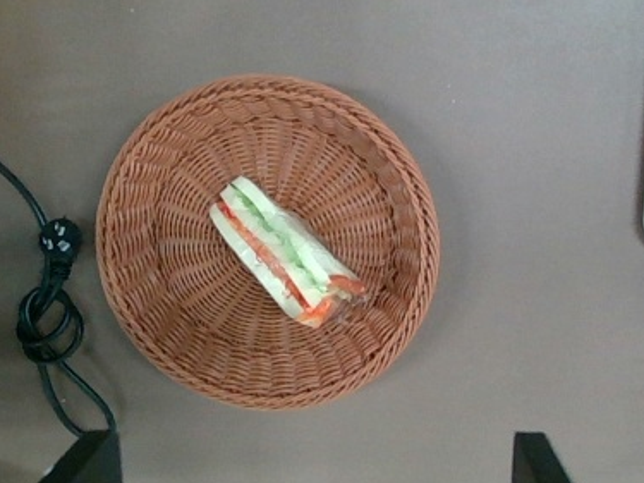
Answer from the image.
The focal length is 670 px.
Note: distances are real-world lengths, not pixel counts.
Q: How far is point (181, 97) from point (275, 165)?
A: 4.0 inches
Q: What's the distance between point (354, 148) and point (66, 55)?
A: 10.5 inches
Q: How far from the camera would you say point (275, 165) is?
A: 23.4 inches
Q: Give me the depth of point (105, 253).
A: 22.9 inches
